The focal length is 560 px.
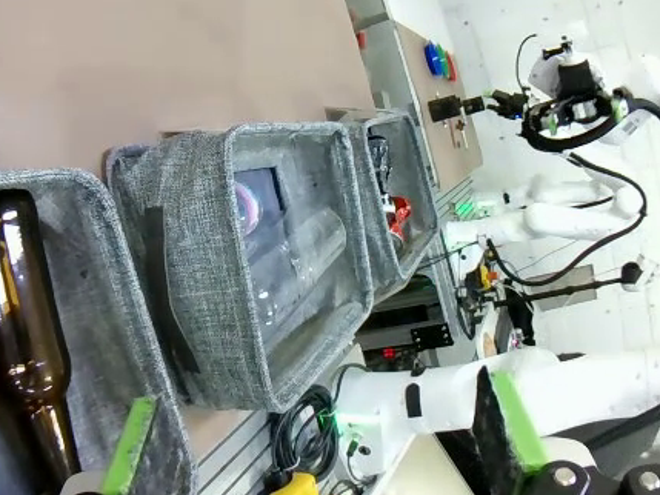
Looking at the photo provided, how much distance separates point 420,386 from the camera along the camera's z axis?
901mm

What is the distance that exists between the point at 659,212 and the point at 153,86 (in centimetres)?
339.2

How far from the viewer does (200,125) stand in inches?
21.22

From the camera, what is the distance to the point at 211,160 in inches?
14.51

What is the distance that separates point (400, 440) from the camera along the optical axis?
0.92 metres

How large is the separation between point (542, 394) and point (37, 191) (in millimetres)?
722

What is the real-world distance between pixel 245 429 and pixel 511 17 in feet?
10.78

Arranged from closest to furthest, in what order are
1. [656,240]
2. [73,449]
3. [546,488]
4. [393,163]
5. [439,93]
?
1. [546,488]
2. [73,449]
3. [393,163]
4. [439,93]
5. [656,240]

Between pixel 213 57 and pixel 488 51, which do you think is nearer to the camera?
pixel 213 57

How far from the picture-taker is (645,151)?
9.860 ft

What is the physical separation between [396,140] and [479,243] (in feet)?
4.22

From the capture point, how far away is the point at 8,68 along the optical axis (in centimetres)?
33.6

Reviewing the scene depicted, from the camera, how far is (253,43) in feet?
2.19

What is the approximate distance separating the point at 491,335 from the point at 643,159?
1.63 m

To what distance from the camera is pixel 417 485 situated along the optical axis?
3.473 ft

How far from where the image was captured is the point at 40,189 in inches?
11.38

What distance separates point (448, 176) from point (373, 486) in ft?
4.65

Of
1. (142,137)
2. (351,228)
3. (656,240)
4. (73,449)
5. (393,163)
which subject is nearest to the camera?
(73,449)

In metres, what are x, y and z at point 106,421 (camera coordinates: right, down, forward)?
(-0.149, 0.118, 0.344)

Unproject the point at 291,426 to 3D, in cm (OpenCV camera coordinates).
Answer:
(-5.7, 27.2, 81.7)

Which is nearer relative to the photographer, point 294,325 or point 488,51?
point 294,325

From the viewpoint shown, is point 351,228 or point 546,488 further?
point 351,228

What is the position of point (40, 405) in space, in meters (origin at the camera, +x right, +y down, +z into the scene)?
(-0.162, 0.089, 0.277)
